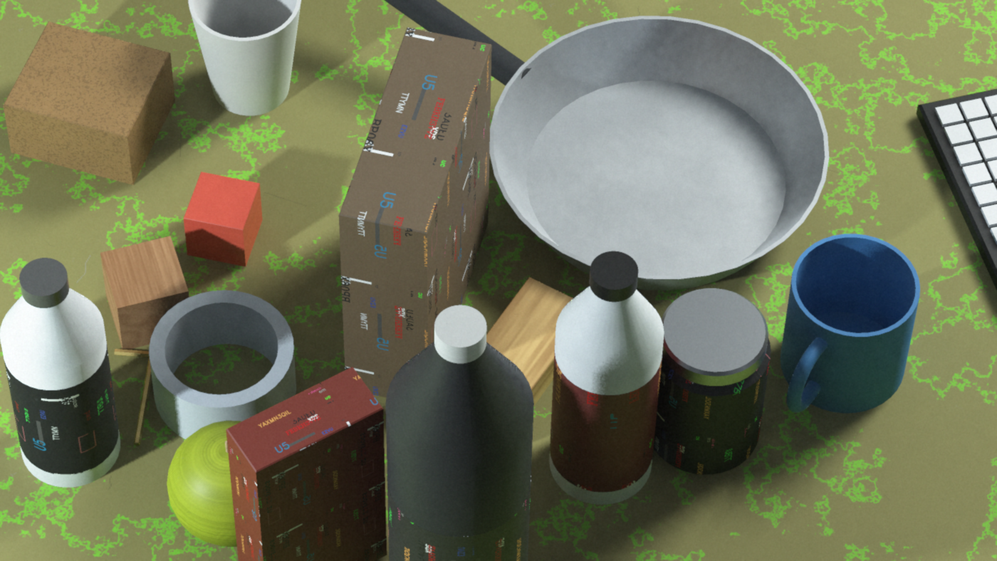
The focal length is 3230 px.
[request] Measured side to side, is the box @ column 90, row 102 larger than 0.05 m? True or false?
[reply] true
